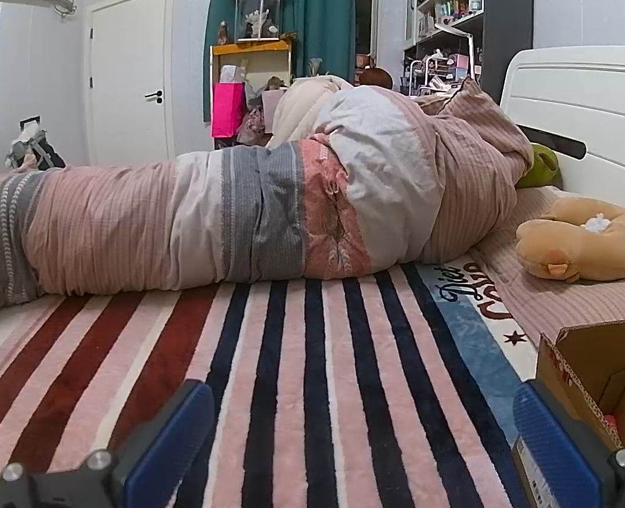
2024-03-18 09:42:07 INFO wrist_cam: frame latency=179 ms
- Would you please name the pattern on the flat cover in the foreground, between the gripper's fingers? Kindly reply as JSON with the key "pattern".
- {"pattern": "stripes"}
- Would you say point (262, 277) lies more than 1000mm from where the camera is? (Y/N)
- N.
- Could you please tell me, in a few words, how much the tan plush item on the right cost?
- Sorry, the photo can't show that.
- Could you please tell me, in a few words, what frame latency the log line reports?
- It reports 179 ms.
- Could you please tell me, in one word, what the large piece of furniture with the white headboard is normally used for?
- Sleeping
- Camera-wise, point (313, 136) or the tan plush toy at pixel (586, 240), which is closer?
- The tan plush toy at pixel (586, 240).
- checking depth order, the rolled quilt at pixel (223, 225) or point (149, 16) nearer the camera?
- The rolled quilt at pixel (223, 225).
